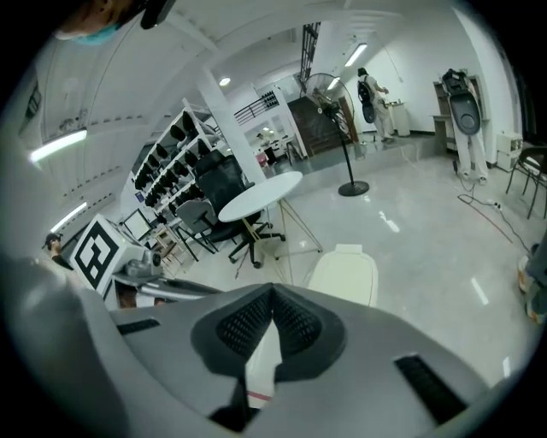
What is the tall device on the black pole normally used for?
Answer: Circulating air to cool people
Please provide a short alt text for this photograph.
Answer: A fisheye view from a gripper shows a bright indoor workspace with a white round table, chairs and a standing fan.
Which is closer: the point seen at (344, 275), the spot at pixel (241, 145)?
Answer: point seen at (344, 275)
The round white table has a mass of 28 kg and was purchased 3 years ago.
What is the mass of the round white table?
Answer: The round white table has a mass of 28 kg.
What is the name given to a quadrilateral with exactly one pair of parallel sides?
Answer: A trapezium, or trapezoid
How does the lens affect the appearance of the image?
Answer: The wide-angle lens bends straight lines and leaves the corners dark.
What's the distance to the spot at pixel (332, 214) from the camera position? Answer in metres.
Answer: 1.33
